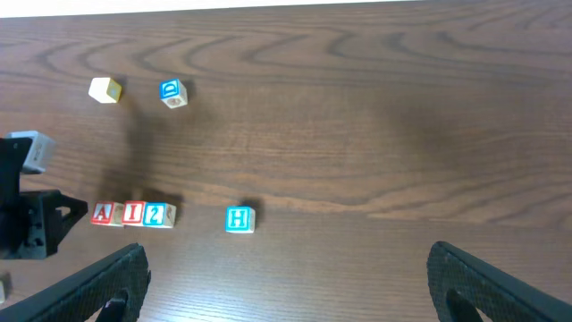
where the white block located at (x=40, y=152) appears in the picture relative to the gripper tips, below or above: Above.
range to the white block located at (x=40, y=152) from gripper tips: 33.5 cm.
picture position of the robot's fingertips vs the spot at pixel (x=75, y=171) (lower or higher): Lower.
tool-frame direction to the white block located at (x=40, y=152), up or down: Down.
